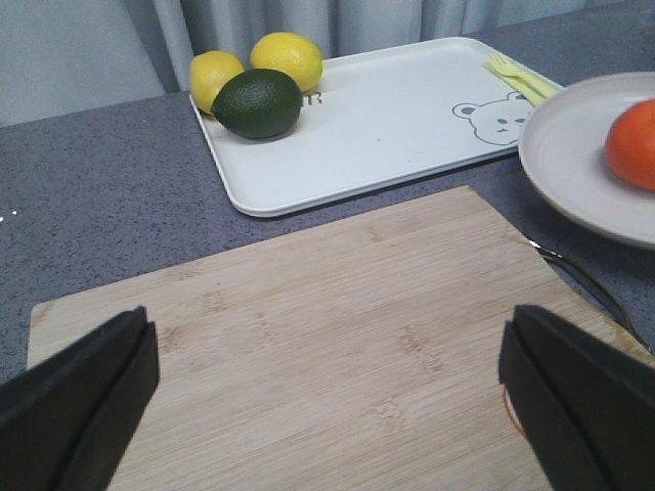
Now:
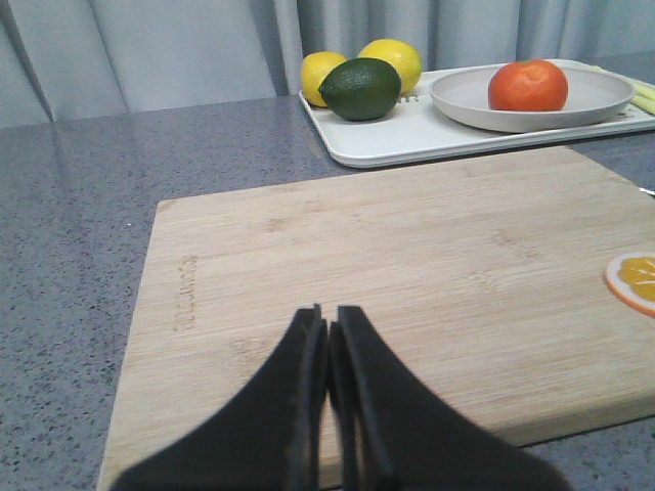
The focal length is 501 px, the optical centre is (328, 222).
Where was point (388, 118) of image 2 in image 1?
[292, 132]
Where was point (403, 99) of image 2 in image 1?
[306, 100]
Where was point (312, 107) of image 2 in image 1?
[206, 118]
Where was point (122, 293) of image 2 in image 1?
hidden
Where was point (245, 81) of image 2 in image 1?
[125, 80]
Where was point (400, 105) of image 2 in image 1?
[303, 110]
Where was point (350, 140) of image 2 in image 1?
[251, 177]
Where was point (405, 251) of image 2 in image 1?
[313, 371]
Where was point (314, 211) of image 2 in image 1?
[214, 310]
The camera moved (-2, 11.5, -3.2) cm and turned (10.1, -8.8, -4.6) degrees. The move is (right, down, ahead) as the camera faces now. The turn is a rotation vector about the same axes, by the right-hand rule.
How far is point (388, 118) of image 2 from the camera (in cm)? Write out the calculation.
In image 1: (292, 132)
Lens distortion: small
Without the rotation = (292, 132) rotated by (-10.1, 8.8, 4.6) degrees = (373, 222)
Parallax in y = 222 - 118 = 104 px
Pixels from centre = 222 - 222 = 0 px
Depth = (focal length * move down - pixels from centre * move ahead) / parallax = (501 * 11.5 - 0 * (-3.2)) / 104 = (5761.5 - 0) / 104 = 5761.5 / 104 = 55.4 cm
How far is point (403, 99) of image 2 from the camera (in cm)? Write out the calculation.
In image 1: (306, 100)
Lens distortion: small
Without the rotation = (306, 100) rotated by (-10.1, 8.8, 4.6) degrees = (389, 192)
Parallax in y = 192 - 99 = 93 px
Pixels from centre = 192 - 222 = -30 px
Depth = (focal length * move down - pixels from centre * move ahead) / parallax = (501 * 11.5 - (-30) * (-3.2)) / 93 = (5761.5 - 96) / 93 = 5665.5 / 93 = 60.9 cm
